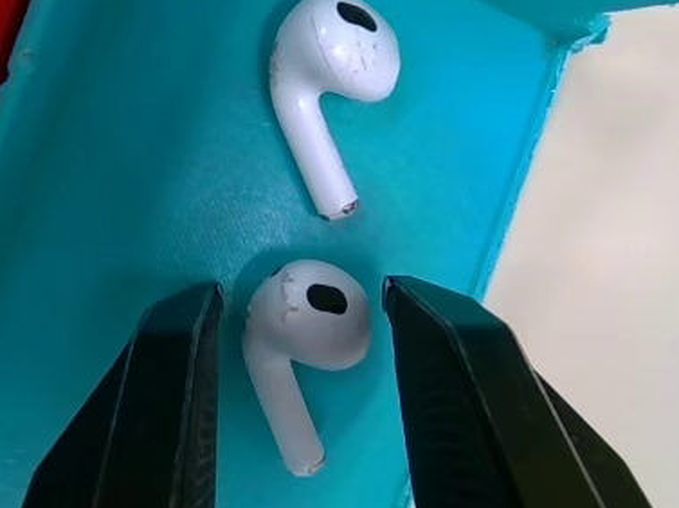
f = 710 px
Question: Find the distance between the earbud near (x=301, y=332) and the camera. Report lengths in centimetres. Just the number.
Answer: 10.7

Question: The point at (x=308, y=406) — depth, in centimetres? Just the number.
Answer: 12.0

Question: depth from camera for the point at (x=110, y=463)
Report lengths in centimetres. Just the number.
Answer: 6.3

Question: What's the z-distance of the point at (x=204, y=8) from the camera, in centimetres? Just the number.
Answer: 10.6

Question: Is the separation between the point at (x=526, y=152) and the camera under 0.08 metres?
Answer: No.

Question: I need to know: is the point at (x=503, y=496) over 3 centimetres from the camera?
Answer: Yes.

